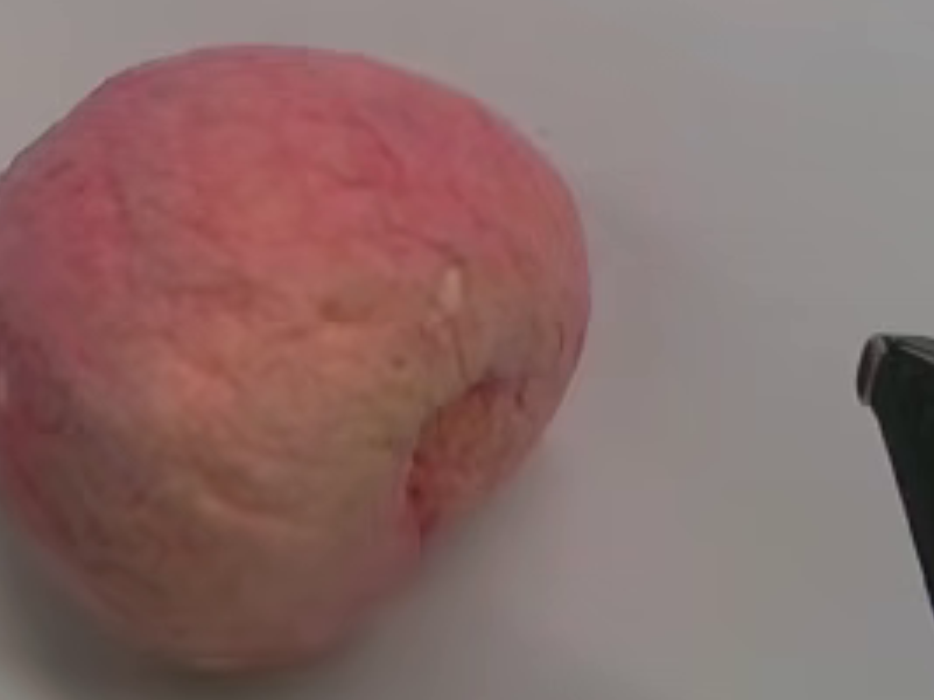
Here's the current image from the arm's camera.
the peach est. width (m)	0.059
